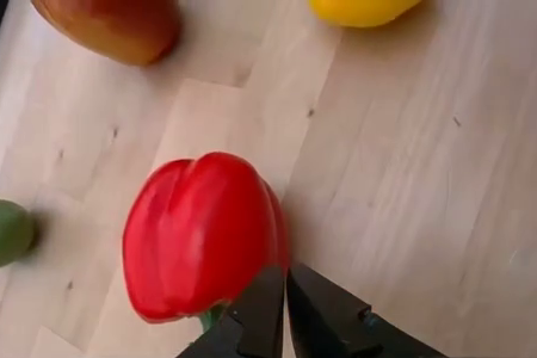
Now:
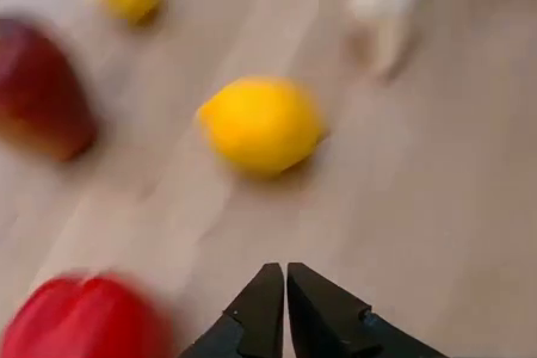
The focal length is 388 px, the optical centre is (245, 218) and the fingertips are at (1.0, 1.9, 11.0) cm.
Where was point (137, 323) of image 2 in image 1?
[253, 197]
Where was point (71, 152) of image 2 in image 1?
[158, 52]
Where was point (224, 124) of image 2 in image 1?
out of view
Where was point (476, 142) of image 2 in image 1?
out of view
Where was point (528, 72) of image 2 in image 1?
out of view
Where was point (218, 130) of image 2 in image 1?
out of view
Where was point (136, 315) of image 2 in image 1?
[251, 189]
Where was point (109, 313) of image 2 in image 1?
[224, 188]
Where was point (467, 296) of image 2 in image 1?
out of view
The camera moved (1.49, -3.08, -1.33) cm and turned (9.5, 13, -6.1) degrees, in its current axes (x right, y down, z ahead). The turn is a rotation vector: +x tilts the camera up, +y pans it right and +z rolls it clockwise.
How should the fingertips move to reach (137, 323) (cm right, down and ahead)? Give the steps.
Same point in image 1: (253, 197)
Lens distortion: small
Corrected for the turn = (253, 197) rotated by (-9.5, -13, 6.1) degrees = (162, 258)
Disparity in y = 258 - 323 = -65 px
Pixels from centre = 258 - 218 = 40 px
Depth = (focal length * move down - pixels from centre * move ahead) / disparity = (388 * (-3.08) - 40 * (-1.33)) / (-65) = (-1195.04 - (-53.2)) / (-65) = -1141.84 / (-65) = 17.6 cm
Right of the camera = (x - centre x) * depth / focal length = (137 - 245) * 17.6 / 388 = -4.9 cm
Down from the camera = (y - centre y) * depth / focal length = (323 - 218) * 17.6 / 388 = 4.8 cm
Offset = (right, down, depth) - fingertips = (-4.9, 4.8, 17.6) - (1.0, 1.9, 11.0) = (-5.9, 2.9, 6.6) cm
Between the fingers? no
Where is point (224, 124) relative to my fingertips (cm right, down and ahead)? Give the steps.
Same point in image 1: out of view, so can't triangulate
Estimated depth ≈ 21.8 cm
Right of the camera = (x - centre x) * depth / focal length = (224 - 245) * 21.8 / 388 = -1.2 cm
Down from the camera = (y - centre y) * depth / focal length = (124 - 218) * 21.8 / 388 = -5.3 cm
Offset = (right, down, depth) - fingertips = (-1.2, -5.3, 21.8) - (1.0, 1.9, 11.0) = (-2.2, -7.2, 10.8) cm
Between the fingers? no
